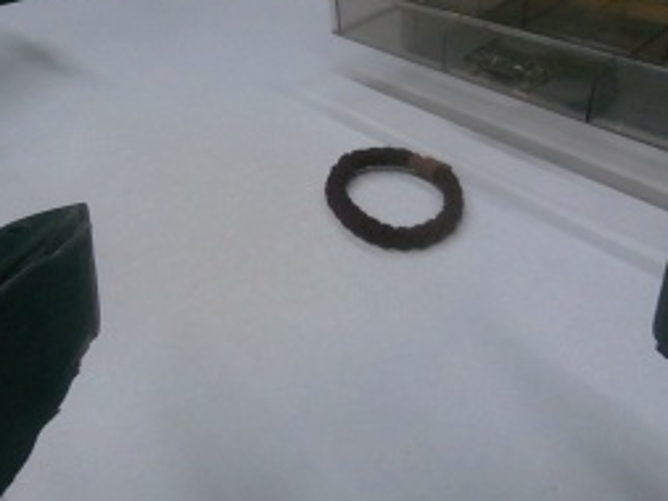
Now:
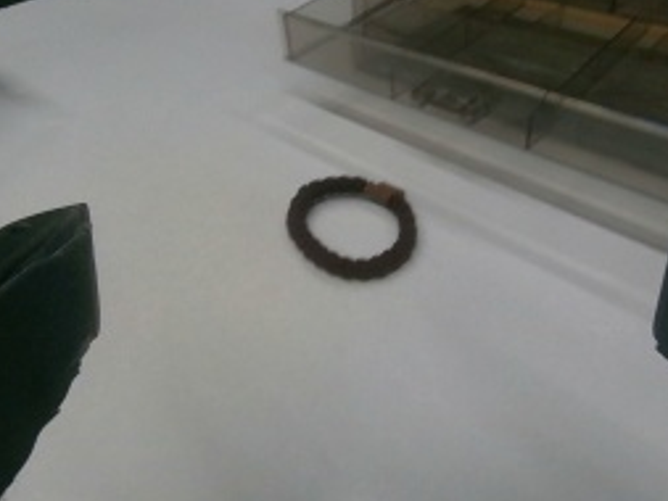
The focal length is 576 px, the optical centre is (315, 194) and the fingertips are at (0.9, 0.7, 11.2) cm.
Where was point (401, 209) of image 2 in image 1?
[447, 183]
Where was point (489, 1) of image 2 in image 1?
out of view
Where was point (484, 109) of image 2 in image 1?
[543, 77]
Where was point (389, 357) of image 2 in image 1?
[427, 326]
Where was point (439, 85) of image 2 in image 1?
[495, 53]
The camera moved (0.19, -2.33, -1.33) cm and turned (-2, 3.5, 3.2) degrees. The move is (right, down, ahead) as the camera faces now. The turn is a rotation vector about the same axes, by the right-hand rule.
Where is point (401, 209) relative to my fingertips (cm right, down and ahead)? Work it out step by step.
Match in image 1: (447, 183)
Lens distortion: small
Without the rotation = (447, 183) rotated by (2, -3.5, -3.2) degrees = (409, 157)
Parallax in y = 157 − 209 = -52 px
Pixels from centre = 157 − 194 = -37 px
Depth = (focal length × move down − pixels from centre × move ahead) / parallax = (576 × (-2.33) − (-37) × (-1.33)) / (-52) = (-1342.08 − 49.21) / (-52) = -1391.29 / (-52) = 26.8 cm
Right of the camera = (x − centre x) × depth / focal length = (401 − 315) × 26.8 / 576 = 4.0 cm
Down from the camera = (y − centre y) × depth / focal length = (209 − 194) × 26.8 / 576 = 0.7 cm
Offset = (right, down, depth) − fingertips = (4.0, 0.7, 26.8) − (0.9, 0.7, 11.2) = (3.1, 0.0, 15.6) cm
Between the fingers? no
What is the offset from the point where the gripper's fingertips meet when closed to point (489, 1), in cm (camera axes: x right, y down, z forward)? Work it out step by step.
Match in image 1: out of view, so can't triangulate
Depth by eye ≈ 29.6 cm
Right of the camera = (x − centre x) × depth / focal length = (489 − 315) × 29.6 / 576 = 8.9 cm
Down from the camera = (y − centre y) × depth / focal length = (1 − 194) × 29.6 / 576 = -9.9 cm
Offset = (right, down, depth) − fingertips = (8.9, -9.9, 29.6) − (0.9, 0.7, 11.2) = (8.0, -10.6, 18.4) cm
Between the fingers? no
